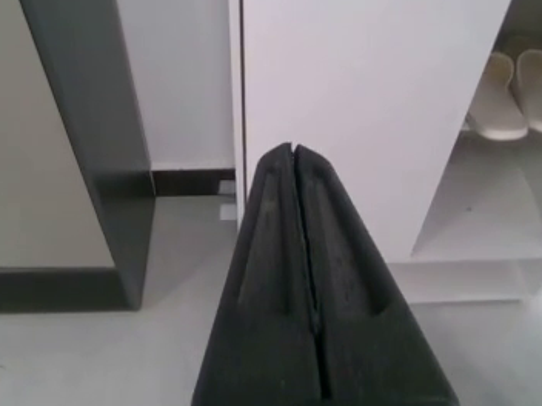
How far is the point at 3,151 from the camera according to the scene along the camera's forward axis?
551 mm

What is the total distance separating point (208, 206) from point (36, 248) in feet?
1.25

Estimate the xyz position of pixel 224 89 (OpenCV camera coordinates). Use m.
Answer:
(-0.080, -0.191, 0.847)

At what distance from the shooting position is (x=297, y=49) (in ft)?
1.55

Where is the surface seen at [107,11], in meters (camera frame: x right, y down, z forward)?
(-0.223, -0.260, 0.668)

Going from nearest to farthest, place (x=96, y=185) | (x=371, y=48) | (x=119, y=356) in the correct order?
(x=371, y=48) → (x=96, y=185) → (x=119, y=356)

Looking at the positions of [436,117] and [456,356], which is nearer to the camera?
[436,117]

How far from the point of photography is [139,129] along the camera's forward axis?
2.869 ft

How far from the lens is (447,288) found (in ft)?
2.92

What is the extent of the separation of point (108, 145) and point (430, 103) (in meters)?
0.41

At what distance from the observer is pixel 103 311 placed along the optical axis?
0.87 m

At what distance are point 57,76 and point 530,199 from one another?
2.472 ft

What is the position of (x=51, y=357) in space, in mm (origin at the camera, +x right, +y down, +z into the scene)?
(-356, 251, 816)

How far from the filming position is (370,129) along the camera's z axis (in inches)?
22.15

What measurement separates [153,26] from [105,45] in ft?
0.38

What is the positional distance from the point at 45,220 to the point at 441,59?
0.51 meters

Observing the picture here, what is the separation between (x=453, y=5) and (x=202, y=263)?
0.64 meters

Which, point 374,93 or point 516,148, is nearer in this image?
point 374,93

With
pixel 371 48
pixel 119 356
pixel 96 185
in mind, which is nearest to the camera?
pixel 371 48

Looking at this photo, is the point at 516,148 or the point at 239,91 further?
the point at 516,148

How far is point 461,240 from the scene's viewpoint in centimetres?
81.1

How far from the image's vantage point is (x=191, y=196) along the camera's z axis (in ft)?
3.38

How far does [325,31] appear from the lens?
46.0 centimetres
